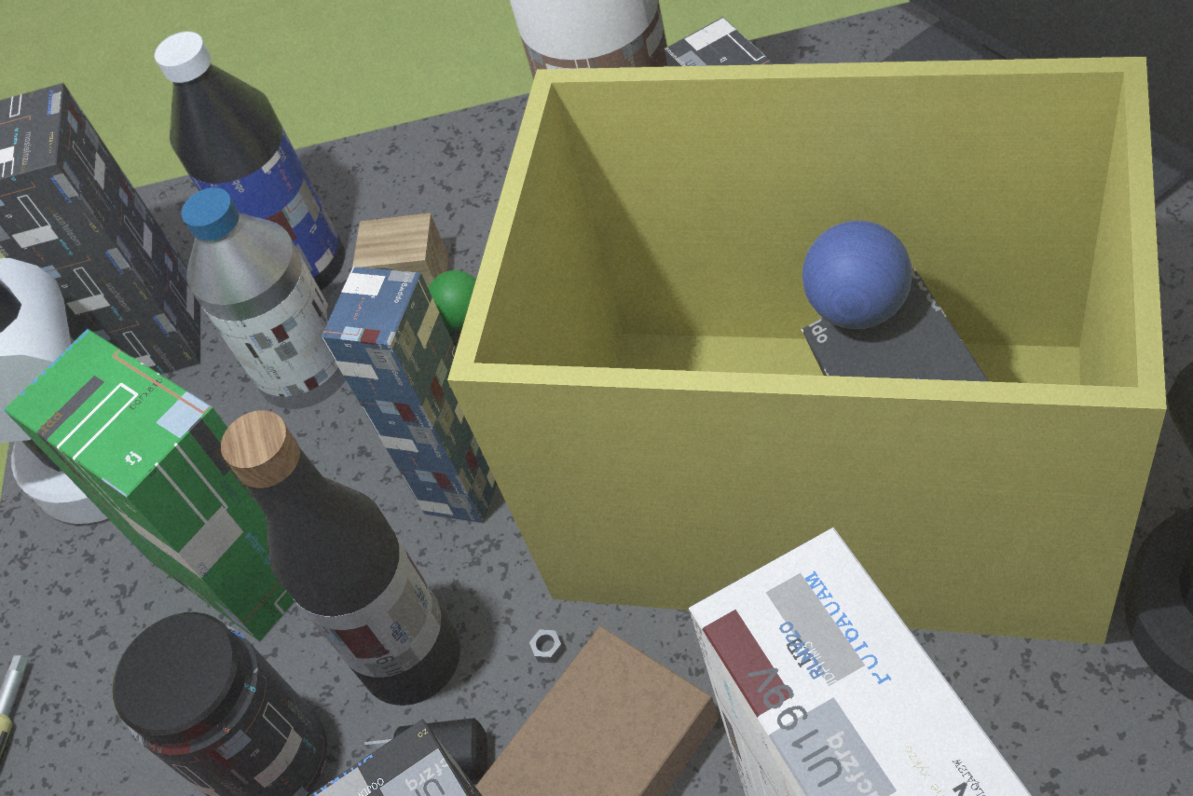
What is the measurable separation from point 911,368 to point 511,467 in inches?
8.52

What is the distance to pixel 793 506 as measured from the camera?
65.0cm

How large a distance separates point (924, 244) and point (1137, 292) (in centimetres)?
20.4

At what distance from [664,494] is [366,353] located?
16.8 cm

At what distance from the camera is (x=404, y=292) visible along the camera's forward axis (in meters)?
0.697

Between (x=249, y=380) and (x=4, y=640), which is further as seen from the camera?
(x=249, y=380)

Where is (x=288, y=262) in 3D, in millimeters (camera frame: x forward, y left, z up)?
(824, 186, 82)

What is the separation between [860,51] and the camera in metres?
0.995

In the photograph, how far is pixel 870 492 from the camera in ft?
2.055

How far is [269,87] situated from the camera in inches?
95.86

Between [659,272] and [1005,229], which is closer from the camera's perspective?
[1005,229]

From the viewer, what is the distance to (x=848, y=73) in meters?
0.673

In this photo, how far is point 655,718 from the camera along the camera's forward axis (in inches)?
27.59

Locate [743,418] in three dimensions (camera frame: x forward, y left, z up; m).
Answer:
(0.594, -0.064, -0.009)

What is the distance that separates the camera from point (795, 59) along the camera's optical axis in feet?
3.294

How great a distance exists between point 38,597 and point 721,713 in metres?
0.524

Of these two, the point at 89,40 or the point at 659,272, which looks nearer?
the point at 659,272
